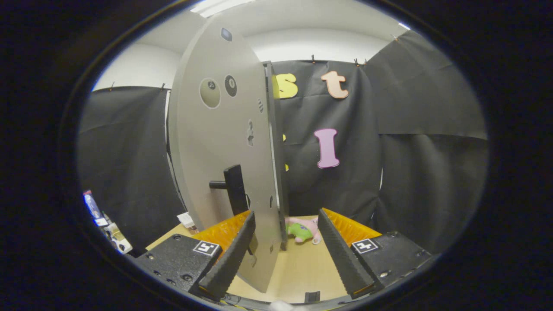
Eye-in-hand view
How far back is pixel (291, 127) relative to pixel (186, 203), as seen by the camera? Approx. 34.0 inches
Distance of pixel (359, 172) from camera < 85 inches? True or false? True
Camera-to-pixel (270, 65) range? Approx. 16.1 inches
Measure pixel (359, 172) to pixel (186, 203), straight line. Approx. 43.8 inches
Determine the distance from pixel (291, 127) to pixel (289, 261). Approx. 37.5 inches
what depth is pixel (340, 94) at Approx. 35.7 inches
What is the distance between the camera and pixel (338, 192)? Approx. 40.5 inches
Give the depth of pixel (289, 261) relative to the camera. Approx. 19.0 inches
